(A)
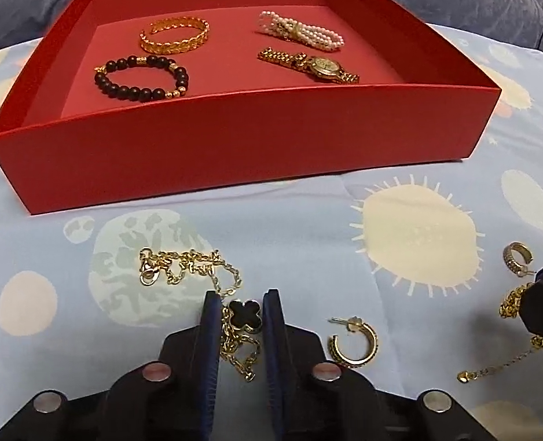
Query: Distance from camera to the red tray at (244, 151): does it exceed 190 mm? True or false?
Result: false
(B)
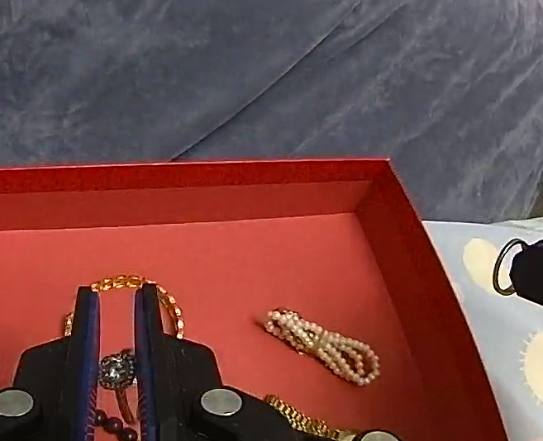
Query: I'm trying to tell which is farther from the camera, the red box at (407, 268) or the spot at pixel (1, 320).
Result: the red box at (407, 268)
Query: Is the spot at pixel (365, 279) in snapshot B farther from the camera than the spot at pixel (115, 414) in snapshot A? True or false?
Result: true
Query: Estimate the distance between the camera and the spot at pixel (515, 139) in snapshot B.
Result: 938 mm
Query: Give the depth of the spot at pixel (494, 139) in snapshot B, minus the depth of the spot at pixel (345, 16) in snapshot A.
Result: 625 mm
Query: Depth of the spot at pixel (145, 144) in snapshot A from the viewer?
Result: 130 mm
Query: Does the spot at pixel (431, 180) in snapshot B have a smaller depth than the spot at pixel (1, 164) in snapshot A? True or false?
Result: false
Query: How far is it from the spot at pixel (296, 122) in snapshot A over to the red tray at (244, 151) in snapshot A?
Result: 24 mm
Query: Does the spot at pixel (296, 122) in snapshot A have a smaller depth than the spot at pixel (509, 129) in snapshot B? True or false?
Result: true
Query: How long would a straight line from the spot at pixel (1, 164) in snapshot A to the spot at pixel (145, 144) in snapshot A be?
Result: 64 mm
